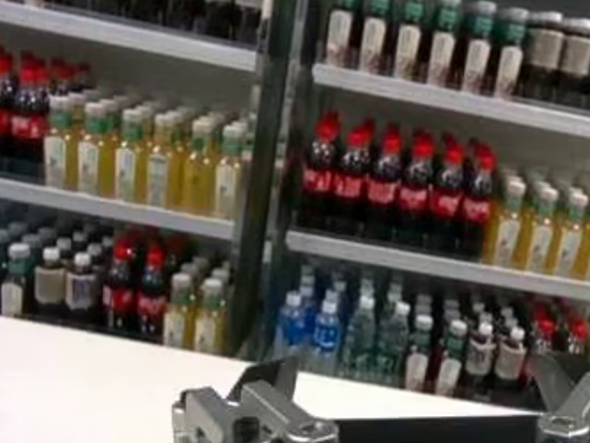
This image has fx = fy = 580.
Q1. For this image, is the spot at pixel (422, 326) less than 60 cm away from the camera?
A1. no

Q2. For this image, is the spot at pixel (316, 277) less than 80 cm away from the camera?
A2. no

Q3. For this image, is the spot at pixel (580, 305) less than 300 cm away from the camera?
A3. yes

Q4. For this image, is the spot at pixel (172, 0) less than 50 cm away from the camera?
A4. no

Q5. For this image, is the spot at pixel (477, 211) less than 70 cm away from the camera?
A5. no

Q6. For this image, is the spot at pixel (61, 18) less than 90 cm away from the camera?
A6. no

